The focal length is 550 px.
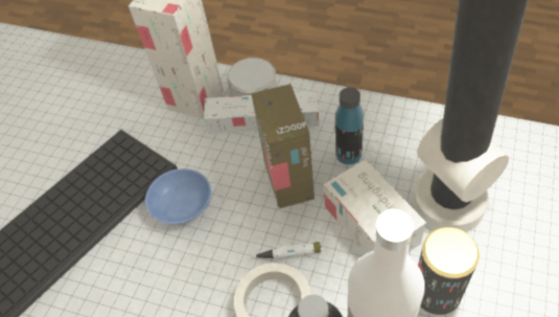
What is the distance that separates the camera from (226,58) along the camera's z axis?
76.28 inches

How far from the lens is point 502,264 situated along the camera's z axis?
737mm

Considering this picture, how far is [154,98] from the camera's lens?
3.244ft

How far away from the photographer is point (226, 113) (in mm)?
900

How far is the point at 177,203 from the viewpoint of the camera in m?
0.84

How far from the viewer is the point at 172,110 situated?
96.3 cm

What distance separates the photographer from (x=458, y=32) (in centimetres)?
52.5

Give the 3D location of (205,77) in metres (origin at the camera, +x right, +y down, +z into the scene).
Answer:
(-0.120, -0.130, 0.910)

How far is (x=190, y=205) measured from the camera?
84.0 centimetres

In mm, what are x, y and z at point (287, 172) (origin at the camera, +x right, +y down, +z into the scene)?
(12, 19, 758)

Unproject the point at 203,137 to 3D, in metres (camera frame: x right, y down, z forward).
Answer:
(-0.126, -0.034, 0.924)

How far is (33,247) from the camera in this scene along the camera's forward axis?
2.643ft
